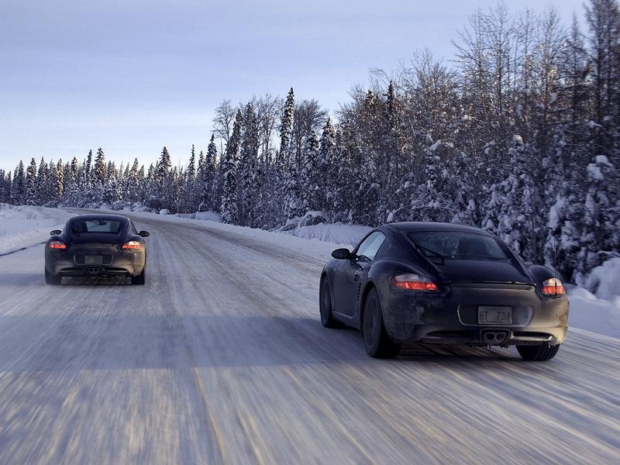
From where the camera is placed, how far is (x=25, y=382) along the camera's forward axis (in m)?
5.11

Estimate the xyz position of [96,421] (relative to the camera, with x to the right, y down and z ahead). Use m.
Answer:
(-1.38, 1.22, 4.13)

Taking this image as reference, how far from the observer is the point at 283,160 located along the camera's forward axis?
73688 millimetres

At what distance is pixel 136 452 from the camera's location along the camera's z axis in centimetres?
355

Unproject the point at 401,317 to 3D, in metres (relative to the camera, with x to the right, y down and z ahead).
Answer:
(0.85, 0.79, 5.91)

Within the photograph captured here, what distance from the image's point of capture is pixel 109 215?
13.4 meters

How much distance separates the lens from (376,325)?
6.34m

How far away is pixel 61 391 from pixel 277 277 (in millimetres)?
9605

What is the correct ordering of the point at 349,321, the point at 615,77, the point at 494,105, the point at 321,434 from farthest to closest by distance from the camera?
the point at 494,105
the point at 615,77
the point at 349,321
the point at 321,434

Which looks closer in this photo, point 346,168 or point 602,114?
point 602,114

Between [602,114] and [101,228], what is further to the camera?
[602,114]

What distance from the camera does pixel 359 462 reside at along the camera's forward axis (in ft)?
11.3

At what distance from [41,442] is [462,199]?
24.3m

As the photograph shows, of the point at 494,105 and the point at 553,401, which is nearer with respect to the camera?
the point at 553,401

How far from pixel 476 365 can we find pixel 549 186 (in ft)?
41.3

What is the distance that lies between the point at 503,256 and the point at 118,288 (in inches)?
304

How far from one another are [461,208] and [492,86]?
5856 millimetres

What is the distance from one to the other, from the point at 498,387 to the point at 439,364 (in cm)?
91

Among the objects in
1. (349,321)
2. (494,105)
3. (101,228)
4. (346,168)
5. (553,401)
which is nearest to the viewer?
(553,401)

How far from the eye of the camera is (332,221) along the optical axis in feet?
164

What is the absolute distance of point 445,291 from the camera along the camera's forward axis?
580 centimetres

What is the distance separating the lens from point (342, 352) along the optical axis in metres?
6.70

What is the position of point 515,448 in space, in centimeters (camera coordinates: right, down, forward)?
(121, 127, 376)
